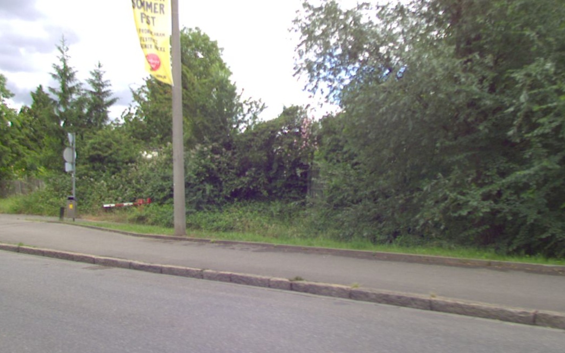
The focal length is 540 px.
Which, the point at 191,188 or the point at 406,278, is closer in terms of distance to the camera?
the point at 406,278

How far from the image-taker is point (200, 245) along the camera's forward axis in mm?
12681

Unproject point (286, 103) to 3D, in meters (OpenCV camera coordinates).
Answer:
(0.12, -3.14, 24.35)

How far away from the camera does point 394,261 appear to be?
951 centimetres

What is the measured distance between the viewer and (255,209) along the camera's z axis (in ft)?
81.3

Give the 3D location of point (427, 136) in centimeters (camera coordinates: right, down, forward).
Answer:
(311, -83, 1196)

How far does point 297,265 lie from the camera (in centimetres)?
943

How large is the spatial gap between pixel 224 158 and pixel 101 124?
8.78 m

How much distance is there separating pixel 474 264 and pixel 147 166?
22.6 meters

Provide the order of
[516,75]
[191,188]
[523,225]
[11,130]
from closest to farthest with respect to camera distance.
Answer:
[516,75], [523,225], [191,188], [11,130]

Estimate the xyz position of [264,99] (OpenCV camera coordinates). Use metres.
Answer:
(-0.95, -3.70, 27.00)

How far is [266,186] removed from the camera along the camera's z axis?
25468 millimetres

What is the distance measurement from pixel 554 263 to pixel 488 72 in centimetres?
407

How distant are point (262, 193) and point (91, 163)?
9930mm

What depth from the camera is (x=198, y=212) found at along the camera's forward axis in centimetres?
2480

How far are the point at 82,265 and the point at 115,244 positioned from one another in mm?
2245

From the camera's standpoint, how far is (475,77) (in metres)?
11.0

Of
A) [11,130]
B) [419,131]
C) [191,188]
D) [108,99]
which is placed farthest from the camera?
[11,130]

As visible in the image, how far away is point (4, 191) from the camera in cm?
3632

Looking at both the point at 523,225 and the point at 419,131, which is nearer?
the point at 523,225

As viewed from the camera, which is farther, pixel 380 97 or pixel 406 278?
pixel 380 97

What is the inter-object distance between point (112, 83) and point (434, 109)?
2321cm

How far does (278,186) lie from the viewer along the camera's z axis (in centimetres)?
2485
